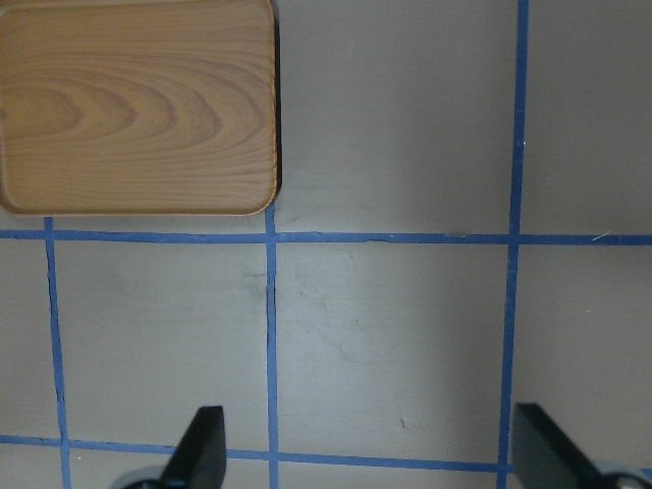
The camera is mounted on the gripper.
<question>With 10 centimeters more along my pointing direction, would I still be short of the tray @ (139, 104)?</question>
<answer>Yep.</answer>
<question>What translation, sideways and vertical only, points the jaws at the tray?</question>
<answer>Left by 20.5 centimeters, then up by 16.7 centimeters.</answer>
